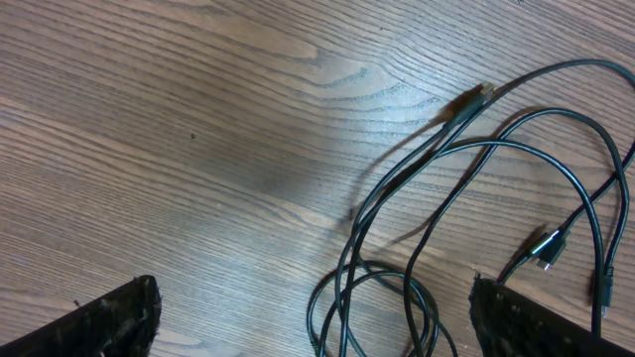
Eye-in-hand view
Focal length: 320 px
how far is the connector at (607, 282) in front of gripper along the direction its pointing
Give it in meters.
0.16 meters.
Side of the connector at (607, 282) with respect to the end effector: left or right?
Right.
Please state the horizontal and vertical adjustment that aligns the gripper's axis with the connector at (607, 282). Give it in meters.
0.27 meters to the right and 0.15 meters down.
